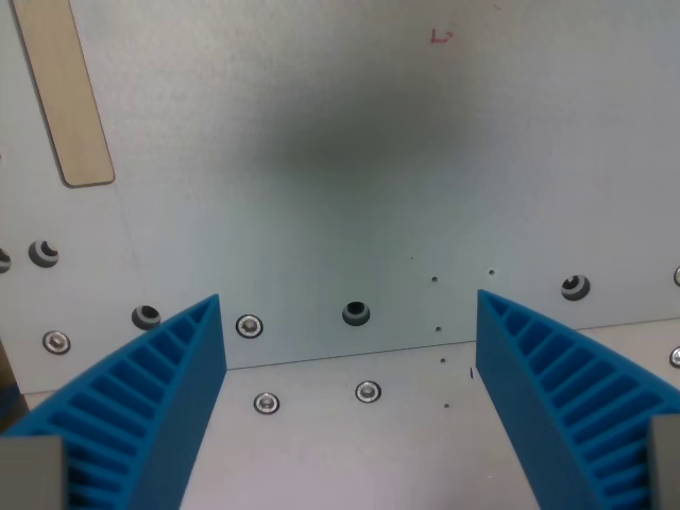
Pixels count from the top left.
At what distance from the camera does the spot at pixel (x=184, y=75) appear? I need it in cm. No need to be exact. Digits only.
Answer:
35
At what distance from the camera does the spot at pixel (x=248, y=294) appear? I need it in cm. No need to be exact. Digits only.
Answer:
42
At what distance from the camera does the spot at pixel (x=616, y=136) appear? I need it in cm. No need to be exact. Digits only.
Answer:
37
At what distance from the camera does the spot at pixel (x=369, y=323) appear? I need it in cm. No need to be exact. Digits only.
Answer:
43
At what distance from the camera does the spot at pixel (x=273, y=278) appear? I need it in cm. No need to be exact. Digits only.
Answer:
41
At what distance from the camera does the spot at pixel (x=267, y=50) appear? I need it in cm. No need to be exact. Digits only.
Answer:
35
